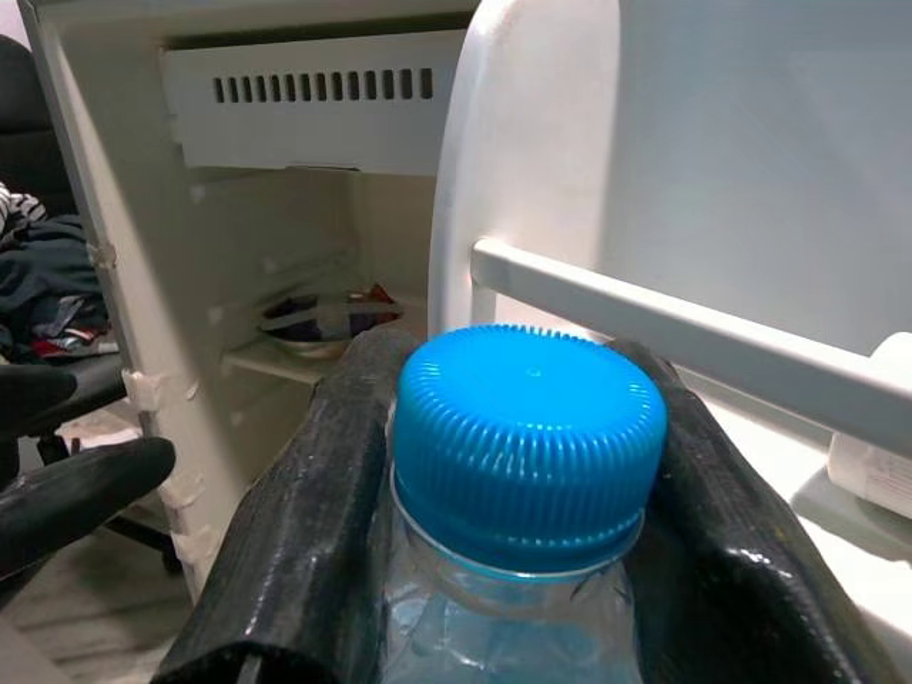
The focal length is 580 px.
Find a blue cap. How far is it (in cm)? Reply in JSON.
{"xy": [530, 433], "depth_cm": 5.8}
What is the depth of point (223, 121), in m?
0.499
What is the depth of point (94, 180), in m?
0.492
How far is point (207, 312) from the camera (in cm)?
61.1
